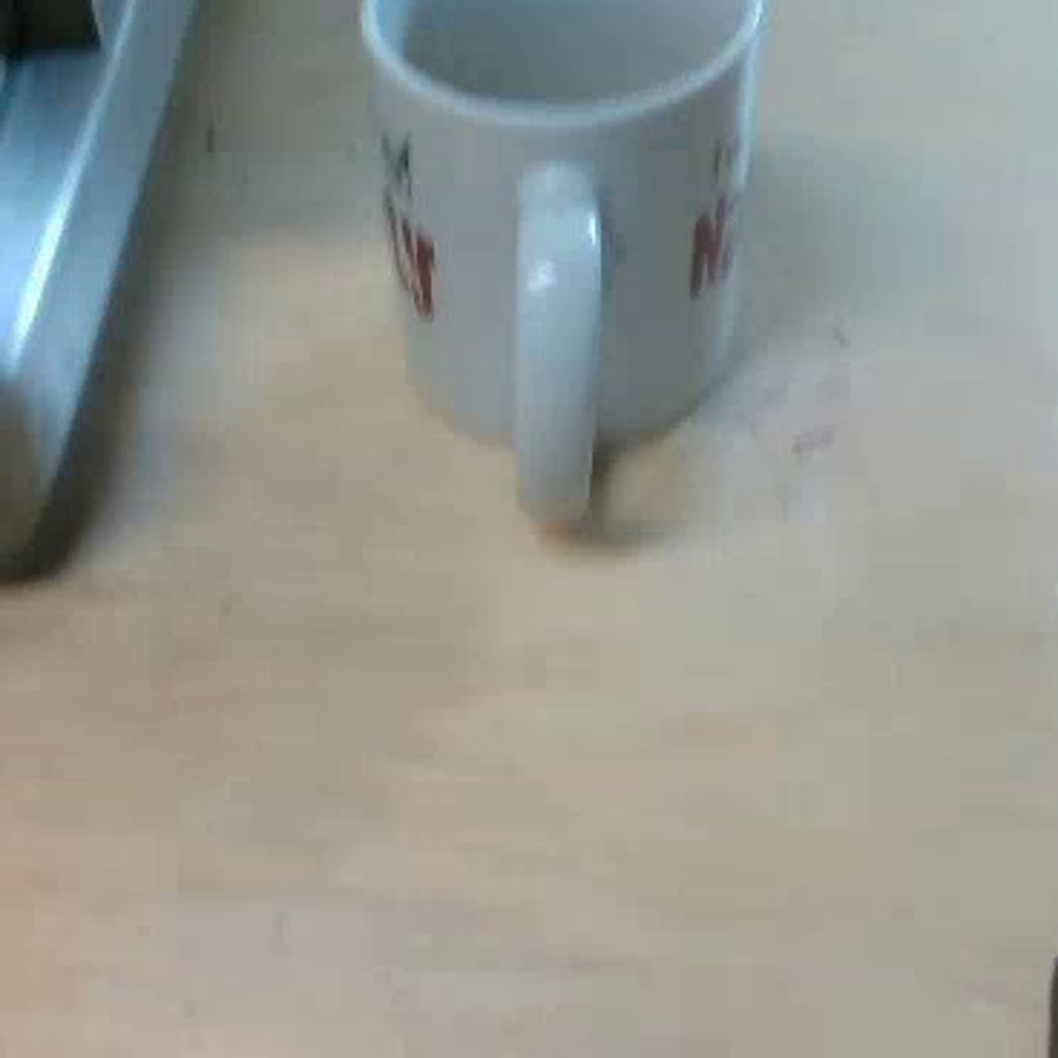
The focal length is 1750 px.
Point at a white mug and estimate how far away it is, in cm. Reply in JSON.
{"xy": [564, 142], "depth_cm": 33.6}
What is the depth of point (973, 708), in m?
0.361
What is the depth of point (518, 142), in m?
0.337
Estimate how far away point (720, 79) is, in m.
0.343
